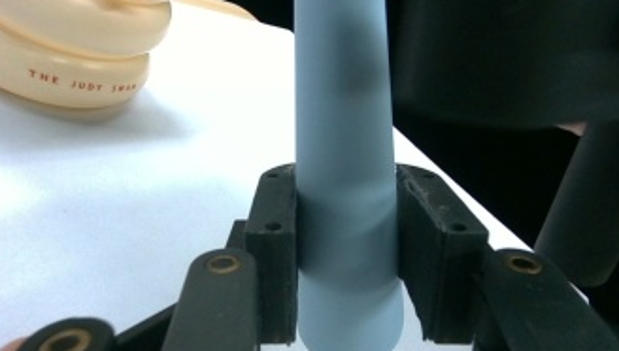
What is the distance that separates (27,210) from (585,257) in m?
0.20

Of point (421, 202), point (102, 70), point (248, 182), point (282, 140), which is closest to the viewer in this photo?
point (421, 202)

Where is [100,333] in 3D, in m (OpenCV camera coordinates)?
(-0.030, 0.022, 0.058)

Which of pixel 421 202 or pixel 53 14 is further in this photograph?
pixel 53 14

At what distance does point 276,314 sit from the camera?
7.9cm

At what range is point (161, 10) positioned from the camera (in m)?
0.21

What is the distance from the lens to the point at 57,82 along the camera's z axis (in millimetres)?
189

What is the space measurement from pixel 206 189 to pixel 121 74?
0.248ft

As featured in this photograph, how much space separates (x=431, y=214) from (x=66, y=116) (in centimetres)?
20.3

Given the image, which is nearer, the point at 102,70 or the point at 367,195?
the point at 367,195

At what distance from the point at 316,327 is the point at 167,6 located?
189mm

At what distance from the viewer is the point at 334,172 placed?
0.289ft

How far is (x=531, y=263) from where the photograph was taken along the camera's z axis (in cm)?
7.1

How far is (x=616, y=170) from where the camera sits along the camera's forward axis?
117 mm

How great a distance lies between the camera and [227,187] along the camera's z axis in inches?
9.67

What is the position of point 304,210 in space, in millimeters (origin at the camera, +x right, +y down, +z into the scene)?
(-1, 8, 92)

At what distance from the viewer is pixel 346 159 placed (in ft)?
0.29

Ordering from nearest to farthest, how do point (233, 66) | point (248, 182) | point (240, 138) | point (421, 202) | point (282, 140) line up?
point (421, 202) < point (248, 182) < point (240, 138) < point (282, 140) < point (233, 66)

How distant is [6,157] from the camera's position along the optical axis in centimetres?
17.4

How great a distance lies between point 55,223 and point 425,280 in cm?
15.1

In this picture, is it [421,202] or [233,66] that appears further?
[233,66]

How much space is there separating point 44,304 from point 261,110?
235 mm

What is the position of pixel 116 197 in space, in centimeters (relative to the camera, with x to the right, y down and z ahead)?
(-9.1, 1.0, 19.3)
